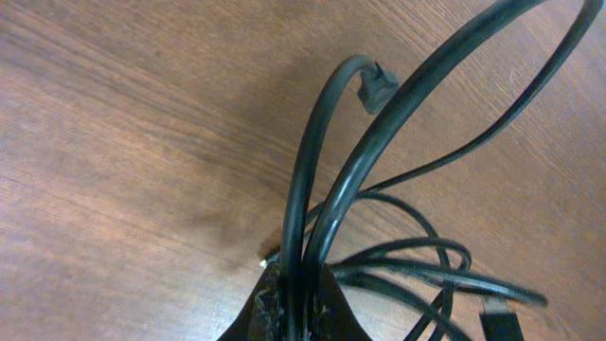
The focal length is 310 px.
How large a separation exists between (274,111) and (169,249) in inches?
5.00

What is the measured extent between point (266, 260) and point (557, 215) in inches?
15.16

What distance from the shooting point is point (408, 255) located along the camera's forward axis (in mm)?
306

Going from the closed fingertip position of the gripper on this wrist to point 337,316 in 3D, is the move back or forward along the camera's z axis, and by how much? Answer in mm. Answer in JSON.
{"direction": "back", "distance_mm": 32}

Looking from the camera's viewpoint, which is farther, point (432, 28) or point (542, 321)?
point (542, 321)

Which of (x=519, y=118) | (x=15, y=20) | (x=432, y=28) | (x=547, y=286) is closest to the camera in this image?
(x=15, y=20)

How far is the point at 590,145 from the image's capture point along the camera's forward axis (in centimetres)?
39.8

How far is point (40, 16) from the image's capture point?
176 millimetres

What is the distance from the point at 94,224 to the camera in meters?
0.201

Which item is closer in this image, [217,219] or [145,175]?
[145,175]

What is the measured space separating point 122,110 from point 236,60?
0.083 meters

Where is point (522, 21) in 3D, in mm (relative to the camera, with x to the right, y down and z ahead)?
(230, -158, 321)

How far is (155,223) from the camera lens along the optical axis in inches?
8.47

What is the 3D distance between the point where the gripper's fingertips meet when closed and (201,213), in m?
0.150

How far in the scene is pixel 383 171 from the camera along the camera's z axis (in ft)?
0.922

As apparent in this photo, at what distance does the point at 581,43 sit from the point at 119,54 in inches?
19.05

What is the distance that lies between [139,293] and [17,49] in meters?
0.169

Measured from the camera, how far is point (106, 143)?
0.647ft

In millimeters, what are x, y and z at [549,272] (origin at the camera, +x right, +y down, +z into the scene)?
(327, 134, 404)

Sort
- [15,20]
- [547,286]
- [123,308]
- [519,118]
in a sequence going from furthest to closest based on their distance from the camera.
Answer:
[547,286] > [519,118] > [123,308] > [15,20]

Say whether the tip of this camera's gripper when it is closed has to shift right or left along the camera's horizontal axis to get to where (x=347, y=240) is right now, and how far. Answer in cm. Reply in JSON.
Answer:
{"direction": "right", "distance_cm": 4.1}

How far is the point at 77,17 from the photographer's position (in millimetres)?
183

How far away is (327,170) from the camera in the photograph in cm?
26.0

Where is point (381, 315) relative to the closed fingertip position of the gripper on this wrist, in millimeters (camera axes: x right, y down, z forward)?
(78, 110, 209)

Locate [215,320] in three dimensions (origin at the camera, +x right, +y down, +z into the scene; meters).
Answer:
(-0.070, 0.118, 0.241)

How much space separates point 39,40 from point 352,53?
21.0 centimetres

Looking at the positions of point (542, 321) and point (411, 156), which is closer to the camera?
point (411, 156)
